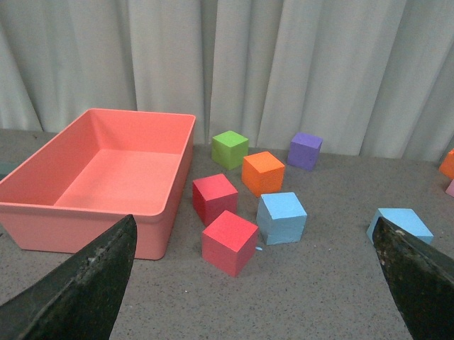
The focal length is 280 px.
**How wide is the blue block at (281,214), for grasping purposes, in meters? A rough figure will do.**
That'd be about 0.09 meters.

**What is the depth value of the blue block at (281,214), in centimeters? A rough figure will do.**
Depth: 44 centimeters.

